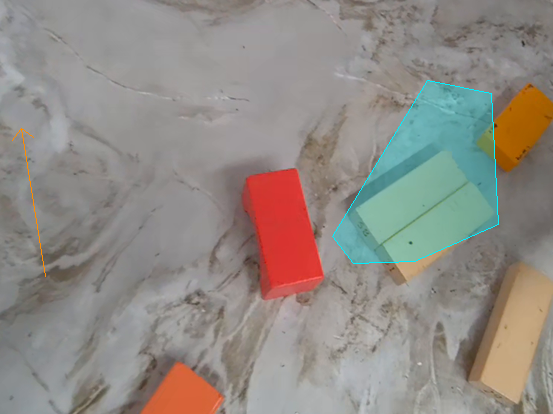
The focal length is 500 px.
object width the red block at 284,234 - 1.2 in
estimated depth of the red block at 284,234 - 10.6 in
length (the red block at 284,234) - 2.5 in
